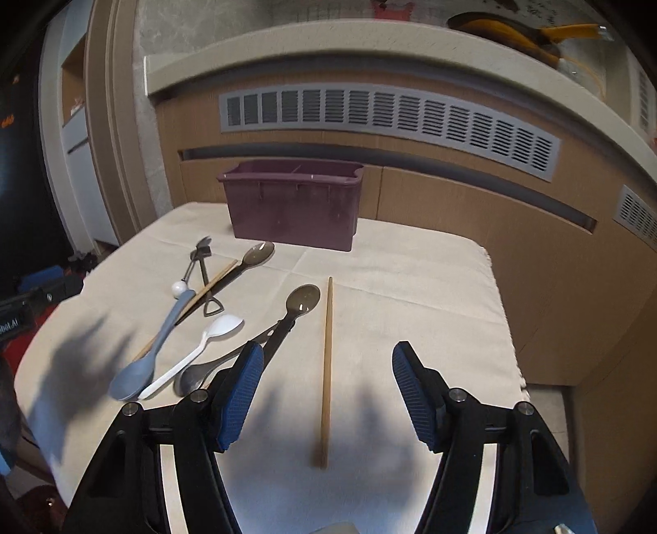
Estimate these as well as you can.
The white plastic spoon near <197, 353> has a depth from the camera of 20.8 cm.
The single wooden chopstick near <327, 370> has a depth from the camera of 20.4 cm.
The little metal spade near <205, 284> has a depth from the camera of 28.2 cm.
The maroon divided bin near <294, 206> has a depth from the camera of 31.0 cm.
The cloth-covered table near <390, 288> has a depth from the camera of 28.4 cm.
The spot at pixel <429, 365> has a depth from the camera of 20.5 cm.
